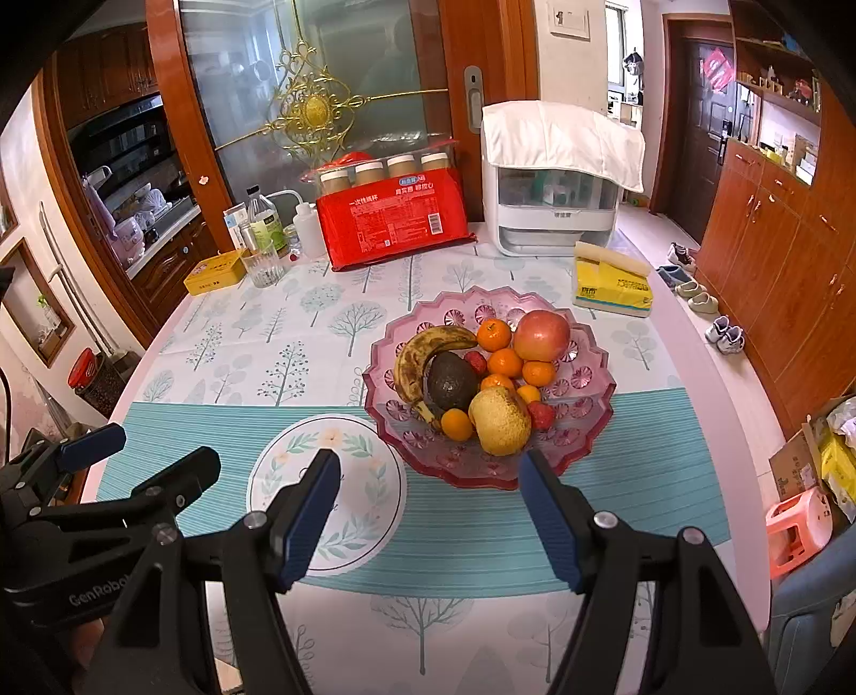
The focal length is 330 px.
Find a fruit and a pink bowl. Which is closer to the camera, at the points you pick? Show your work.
Fruit: pixel (471, 379), depth ≈ 36.4 cm
Pink bowl: pixel (583, 427), depth ≈ 30.1 cm
Compare the depths: 30.1 < 36.4
Closer: pink bowl
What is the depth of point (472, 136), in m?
0.574
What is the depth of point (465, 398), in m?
0.358
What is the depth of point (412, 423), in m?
0.350
